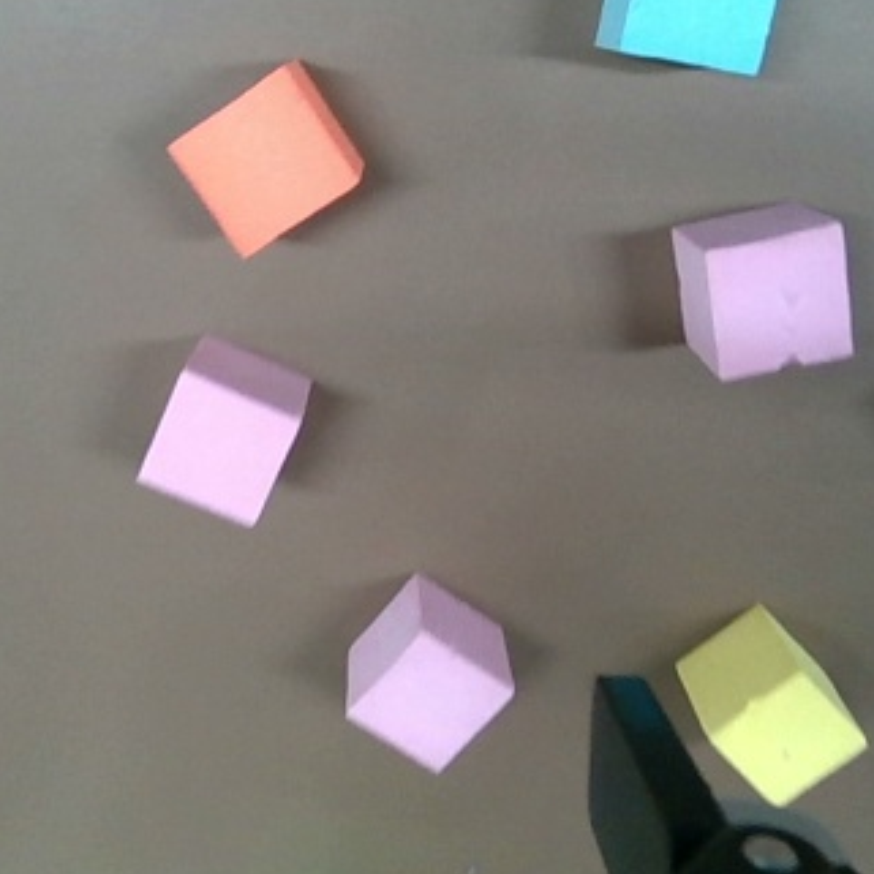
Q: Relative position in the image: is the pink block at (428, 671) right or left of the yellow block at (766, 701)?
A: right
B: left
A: B: left
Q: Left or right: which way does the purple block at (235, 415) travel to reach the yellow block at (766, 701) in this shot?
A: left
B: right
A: B: right
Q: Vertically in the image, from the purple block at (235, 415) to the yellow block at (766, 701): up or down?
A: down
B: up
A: A: down
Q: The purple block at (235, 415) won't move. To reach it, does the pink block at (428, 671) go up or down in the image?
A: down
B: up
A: B: up
